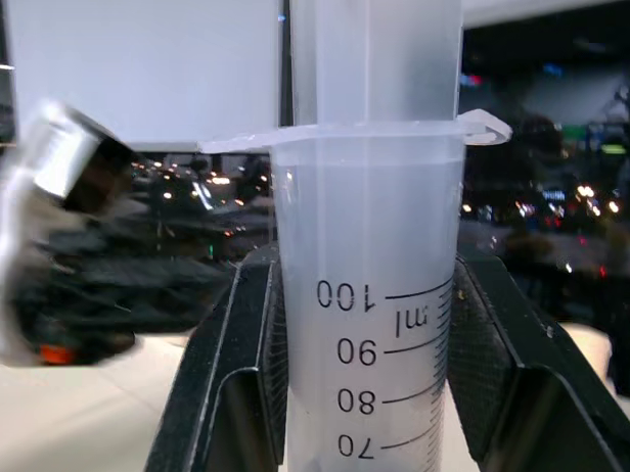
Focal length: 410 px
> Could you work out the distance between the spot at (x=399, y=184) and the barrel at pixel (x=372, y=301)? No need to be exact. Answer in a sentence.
That's roughly 2 centimetres.
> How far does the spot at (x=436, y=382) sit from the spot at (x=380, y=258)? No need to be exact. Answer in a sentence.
It's about 3 centimetres.
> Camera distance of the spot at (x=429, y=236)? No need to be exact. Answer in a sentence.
Its depth is about 7 centimetres.
